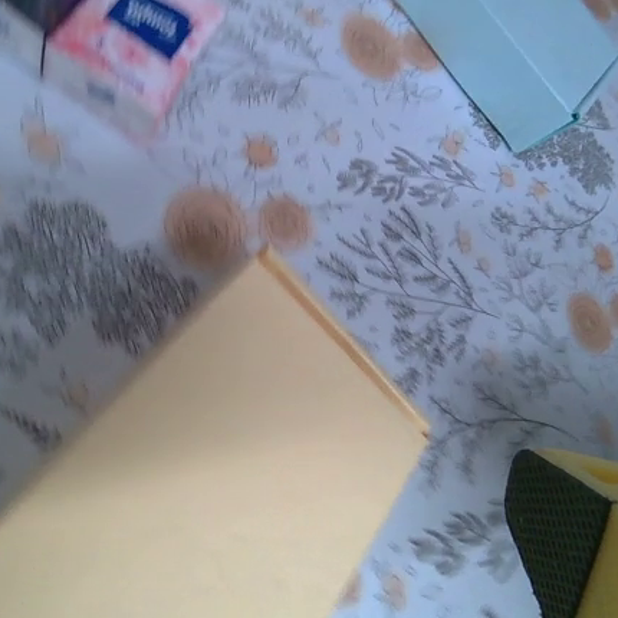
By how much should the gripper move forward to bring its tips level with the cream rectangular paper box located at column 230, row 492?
About 2.5 inches along the axis.

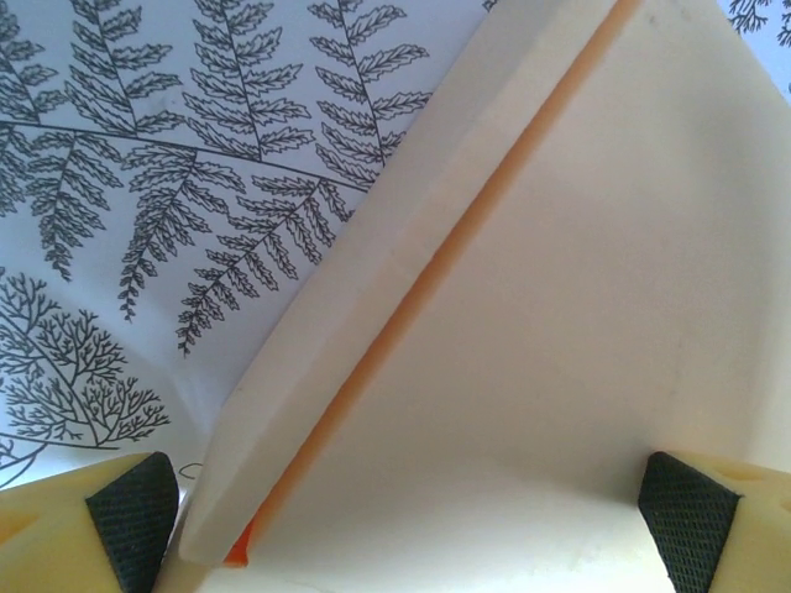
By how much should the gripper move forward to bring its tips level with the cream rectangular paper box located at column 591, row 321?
About 0.6 inches along the axis.

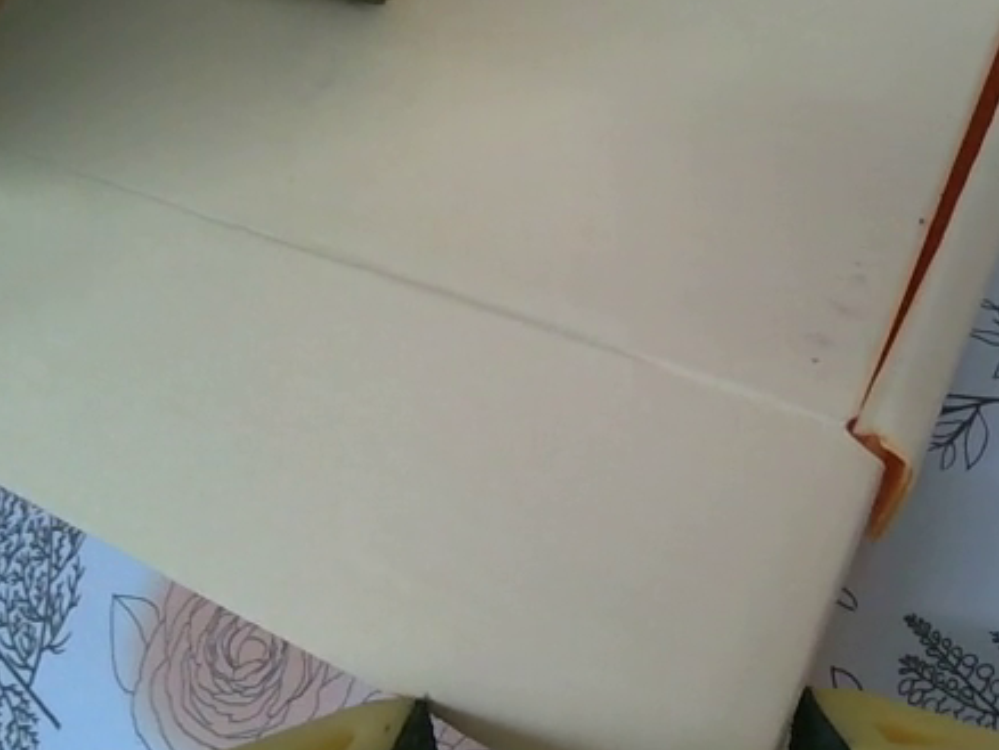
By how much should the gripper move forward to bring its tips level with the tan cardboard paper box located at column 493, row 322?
About 1.0 inches along the axis.

